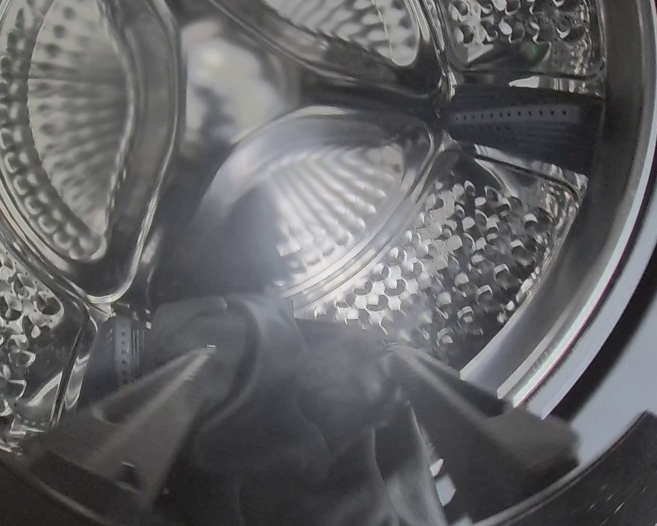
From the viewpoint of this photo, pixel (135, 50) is 101 mm away.
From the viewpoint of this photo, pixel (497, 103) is 175 mm away.
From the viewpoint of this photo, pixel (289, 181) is 224 mm away.
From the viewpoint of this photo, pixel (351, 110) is 201 mm away.
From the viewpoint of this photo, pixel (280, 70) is 151 mm away.
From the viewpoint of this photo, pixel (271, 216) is 234 mm away.
